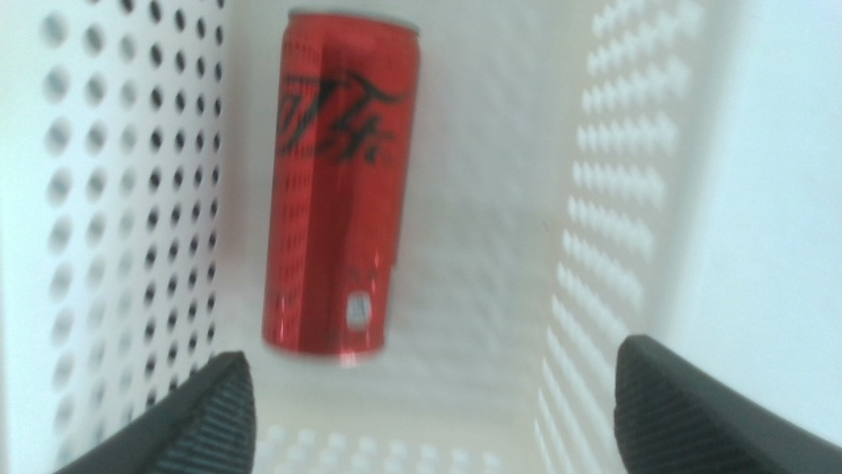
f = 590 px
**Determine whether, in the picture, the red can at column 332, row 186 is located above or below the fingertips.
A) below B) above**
B

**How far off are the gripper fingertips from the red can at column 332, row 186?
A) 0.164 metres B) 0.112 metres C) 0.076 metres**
B

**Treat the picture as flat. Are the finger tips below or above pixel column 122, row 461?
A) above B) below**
A

